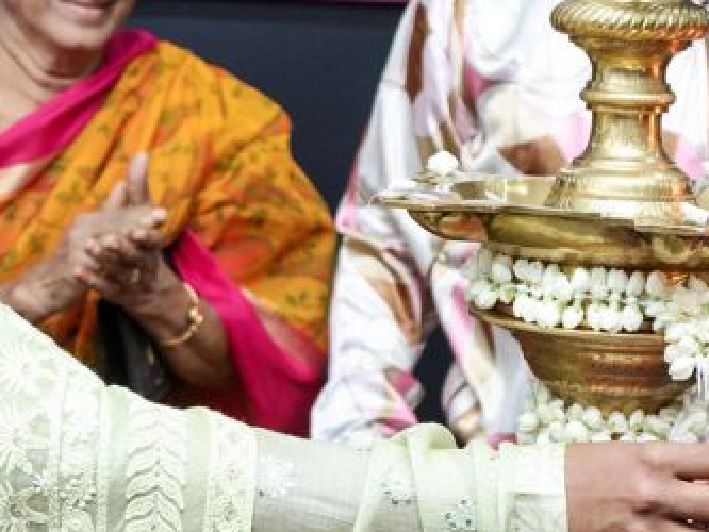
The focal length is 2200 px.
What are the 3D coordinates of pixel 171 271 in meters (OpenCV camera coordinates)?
(-0.27, 0.01, 3.23)

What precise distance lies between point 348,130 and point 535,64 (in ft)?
4.13

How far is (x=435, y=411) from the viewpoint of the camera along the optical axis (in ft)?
13.8

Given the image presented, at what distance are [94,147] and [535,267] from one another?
1.84 m

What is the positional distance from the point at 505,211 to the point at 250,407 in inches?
71.2

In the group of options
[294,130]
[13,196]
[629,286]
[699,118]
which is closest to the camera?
[629,286]

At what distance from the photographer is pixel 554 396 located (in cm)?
174

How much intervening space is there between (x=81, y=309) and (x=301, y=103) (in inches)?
35.3

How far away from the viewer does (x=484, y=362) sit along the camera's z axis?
2.74 metres

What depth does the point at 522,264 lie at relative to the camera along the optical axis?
1657 millimetres

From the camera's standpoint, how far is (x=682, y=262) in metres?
1.60

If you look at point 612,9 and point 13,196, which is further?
point 13,196

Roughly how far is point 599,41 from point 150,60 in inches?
74.9

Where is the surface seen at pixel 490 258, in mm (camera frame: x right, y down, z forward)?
(104, -6, 1686)

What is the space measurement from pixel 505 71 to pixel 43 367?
3.83ft

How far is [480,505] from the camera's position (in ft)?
5.56

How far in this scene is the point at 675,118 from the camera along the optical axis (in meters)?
2.72

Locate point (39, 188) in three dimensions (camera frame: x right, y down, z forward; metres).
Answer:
(-0.48, -0.12, 3.38)

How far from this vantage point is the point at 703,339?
1.61 metres

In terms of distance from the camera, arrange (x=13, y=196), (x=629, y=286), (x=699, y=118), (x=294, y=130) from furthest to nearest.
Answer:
(x=294, y=130) → (x=13, y=196) → (x=699, y=118) → (x=629, y=286)

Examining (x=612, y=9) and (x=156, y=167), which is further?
(x=156, y=167)

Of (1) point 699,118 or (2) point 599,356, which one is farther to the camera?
(1) point 699,118

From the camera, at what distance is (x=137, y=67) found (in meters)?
3.49
